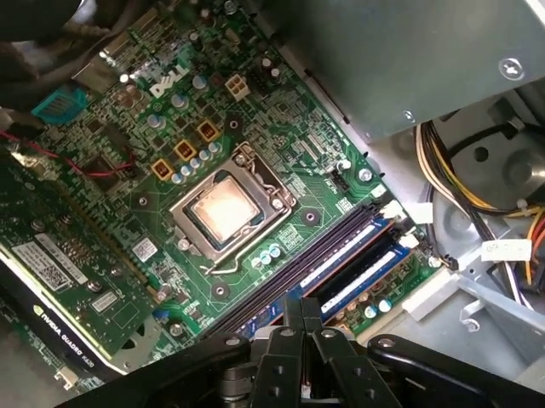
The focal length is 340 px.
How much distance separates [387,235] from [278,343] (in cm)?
11.7

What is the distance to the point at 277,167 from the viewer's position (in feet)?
0.695

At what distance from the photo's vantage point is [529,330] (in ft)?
0.616

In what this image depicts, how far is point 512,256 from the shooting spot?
191 mm

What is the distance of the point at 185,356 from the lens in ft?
0.320

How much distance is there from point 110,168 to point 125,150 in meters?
0.015

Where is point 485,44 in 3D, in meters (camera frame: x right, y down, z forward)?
(0.054, -0.041, 0.084)

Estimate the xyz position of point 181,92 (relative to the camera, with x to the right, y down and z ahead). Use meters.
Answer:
(-0.057, -0.072, 0.208)

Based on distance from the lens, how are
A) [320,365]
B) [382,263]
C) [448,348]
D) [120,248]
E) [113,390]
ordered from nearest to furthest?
[113,390] → [320,365] → [382,263] → [120,248] → [448,348]

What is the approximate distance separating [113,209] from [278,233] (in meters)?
0.106

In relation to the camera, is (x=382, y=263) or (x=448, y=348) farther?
(x=448, y=348)

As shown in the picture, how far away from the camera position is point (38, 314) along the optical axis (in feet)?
0.481

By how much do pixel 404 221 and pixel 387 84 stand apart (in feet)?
0.284

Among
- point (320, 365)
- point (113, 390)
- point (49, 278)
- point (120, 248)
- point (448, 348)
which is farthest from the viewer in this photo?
point (448, 348)

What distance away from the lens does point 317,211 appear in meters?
0.213

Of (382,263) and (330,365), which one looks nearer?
(330,365)

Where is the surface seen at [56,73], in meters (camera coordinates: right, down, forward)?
(-0.098, -0.061, 0.151)

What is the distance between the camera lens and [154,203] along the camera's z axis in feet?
0.698

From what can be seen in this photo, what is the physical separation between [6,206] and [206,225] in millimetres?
100

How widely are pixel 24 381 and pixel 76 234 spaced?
10.2cm

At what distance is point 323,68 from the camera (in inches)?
7.51

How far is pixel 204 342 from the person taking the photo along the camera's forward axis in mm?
107

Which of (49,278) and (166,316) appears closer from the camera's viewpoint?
(49,278)
